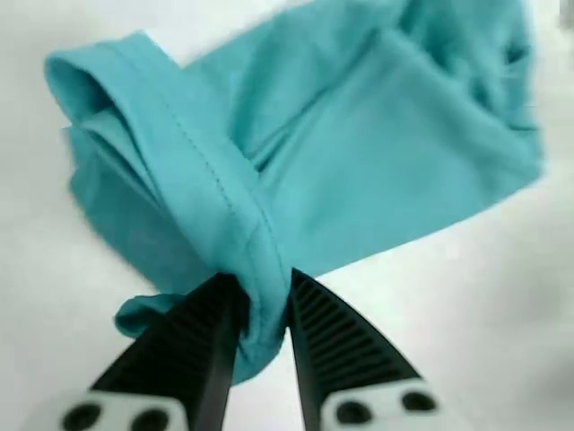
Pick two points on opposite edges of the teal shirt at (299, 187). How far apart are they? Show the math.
Physical size: about 23.8 cm
Edges: (92, 226), (541, 142)
Size in pixels = sqrt((541 - 92)^2 + (226 - 142)^2) = 457 px
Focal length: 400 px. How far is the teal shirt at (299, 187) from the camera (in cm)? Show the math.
Distance from the camera = focal length * physical size / size in pixels = 400 * 23.8 / 457 = 20.8 cm
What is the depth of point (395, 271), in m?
0.229
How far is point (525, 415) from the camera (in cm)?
26.0
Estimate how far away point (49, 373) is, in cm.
25.7
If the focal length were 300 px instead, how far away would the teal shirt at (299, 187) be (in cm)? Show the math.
Distance from the camera = focal length * physical size / size in pixels = 300 * 23.8 / 457 = 15.6 cm
